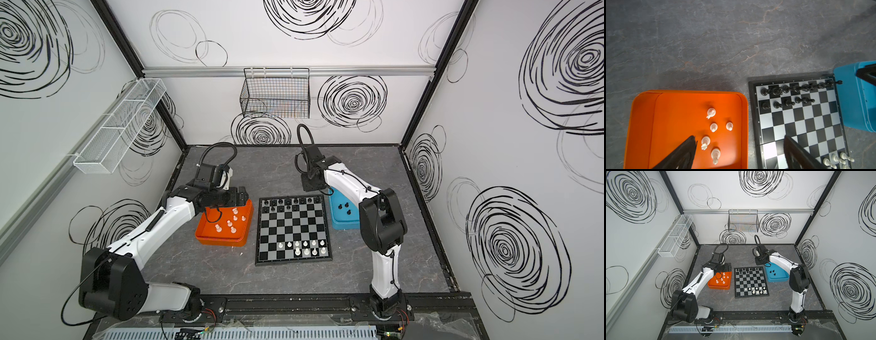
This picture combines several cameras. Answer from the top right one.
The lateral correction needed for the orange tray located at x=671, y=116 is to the left.
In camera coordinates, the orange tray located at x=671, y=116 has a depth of 8 inches.
